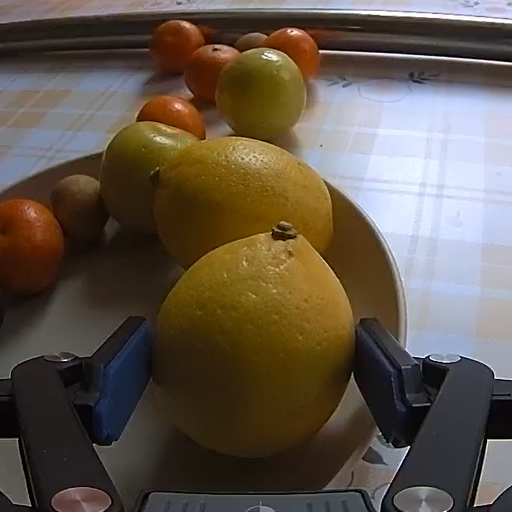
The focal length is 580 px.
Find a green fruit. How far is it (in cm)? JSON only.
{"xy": [261, 96], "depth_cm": 27.9}
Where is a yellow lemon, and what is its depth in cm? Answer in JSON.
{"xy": [251, 359], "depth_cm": 11.7}
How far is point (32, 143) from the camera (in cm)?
33.3
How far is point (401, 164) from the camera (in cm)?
27.2
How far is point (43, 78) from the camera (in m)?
0.409
